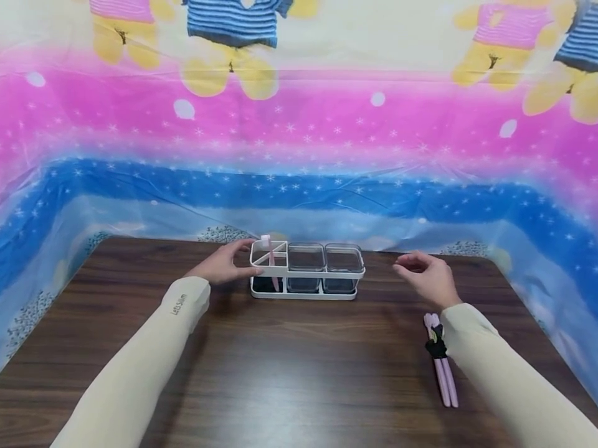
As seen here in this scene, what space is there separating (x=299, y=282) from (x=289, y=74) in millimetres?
452

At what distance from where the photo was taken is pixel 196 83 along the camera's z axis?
21.42 inches

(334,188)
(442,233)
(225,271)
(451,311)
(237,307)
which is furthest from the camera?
(442,233)

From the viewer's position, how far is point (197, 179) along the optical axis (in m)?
0.665

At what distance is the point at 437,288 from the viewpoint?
1.700ft

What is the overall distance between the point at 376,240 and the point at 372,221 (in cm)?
6.0

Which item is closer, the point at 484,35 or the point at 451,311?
the point at 451,311

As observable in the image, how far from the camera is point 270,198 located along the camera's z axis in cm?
70.5

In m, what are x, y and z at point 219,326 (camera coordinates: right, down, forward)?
(-0.153, 0.219, 0.589)

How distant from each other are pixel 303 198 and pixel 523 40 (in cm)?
48.9

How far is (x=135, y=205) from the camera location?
0.714m

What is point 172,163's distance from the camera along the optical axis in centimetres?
64.0

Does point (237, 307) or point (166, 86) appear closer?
point (166, 86)

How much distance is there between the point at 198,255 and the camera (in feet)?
2.412

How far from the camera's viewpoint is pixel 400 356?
590 millimetres

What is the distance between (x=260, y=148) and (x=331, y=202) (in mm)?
219

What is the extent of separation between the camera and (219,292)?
65.7 cm

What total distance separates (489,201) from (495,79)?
0.979ft

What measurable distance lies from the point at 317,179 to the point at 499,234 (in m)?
0.498

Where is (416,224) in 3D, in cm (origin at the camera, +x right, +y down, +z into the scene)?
(27.7, 0.2, 75.5)

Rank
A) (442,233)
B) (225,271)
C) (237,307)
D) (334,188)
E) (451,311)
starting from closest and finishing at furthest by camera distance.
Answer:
(451,311) → (225,271) → (237,307) → (334,188) → (442,233)

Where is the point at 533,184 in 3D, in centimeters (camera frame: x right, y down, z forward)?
(53.0, -9.9, 73.4)

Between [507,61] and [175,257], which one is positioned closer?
[507,61]
